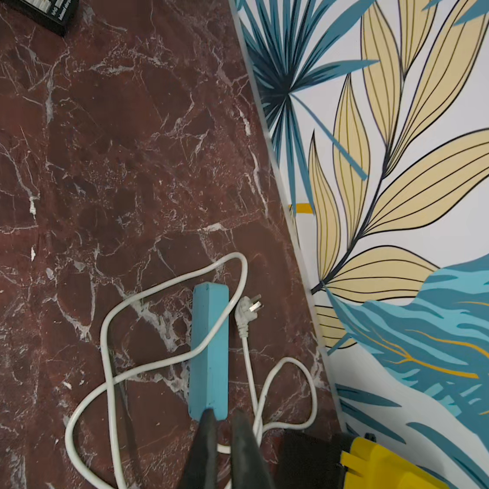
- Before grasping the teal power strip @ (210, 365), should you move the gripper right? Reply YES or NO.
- NO.
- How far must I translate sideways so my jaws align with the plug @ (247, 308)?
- Right by 3.5 cm.
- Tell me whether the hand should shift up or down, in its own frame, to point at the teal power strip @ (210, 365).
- Down.
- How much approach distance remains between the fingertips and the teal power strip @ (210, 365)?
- 20.4 cm.
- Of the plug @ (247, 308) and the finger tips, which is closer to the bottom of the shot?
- The finger tips.
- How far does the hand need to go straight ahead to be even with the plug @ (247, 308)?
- 29.4 cm.
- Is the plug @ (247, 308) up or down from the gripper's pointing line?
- Down.
